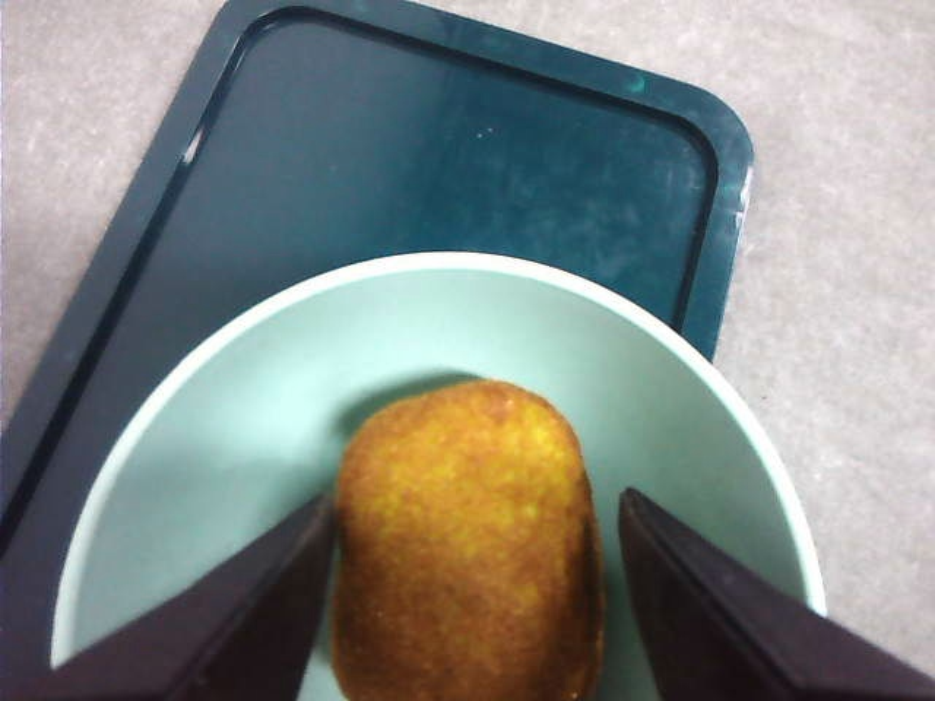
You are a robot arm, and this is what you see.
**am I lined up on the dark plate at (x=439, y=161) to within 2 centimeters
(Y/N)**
N.

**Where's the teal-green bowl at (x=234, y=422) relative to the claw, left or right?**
That's left.

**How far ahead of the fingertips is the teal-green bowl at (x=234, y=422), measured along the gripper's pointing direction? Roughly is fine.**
Something like 1 centimeter.

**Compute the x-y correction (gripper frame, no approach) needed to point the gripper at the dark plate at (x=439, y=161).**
Go 1.3 centimeters to the left and 5.5 centimeters up.

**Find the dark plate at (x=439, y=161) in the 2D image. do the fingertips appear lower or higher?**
The fingertips are lower in the 2D image.

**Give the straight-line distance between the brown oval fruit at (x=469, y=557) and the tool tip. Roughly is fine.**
roughly 1 centimeter

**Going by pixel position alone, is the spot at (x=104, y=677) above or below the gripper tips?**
In the camera image, the spot at (x=104, y=677) is below the gripper tips.

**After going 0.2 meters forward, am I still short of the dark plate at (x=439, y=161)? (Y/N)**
N.

